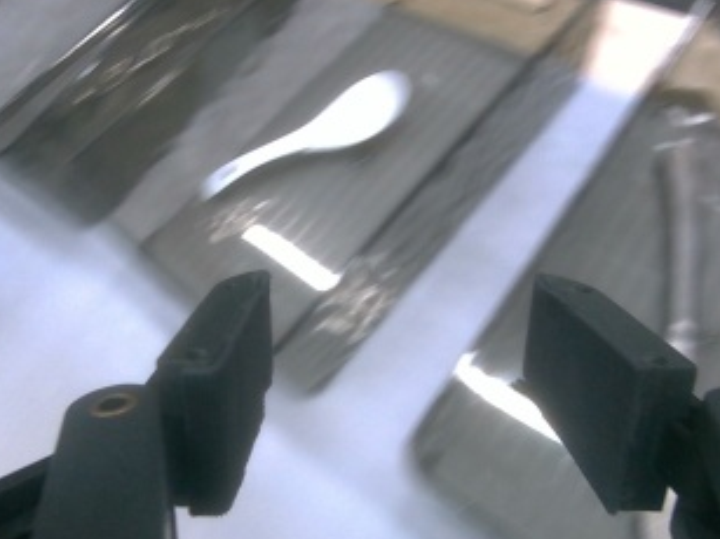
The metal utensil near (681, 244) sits 26 cm from the camera.
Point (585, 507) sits 22 cm from the camera.
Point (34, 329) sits 30 cm from the camera.
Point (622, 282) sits 26 cm from the camera.
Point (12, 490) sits 6 cm from the camera.
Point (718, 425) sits 6 cm from the camera.
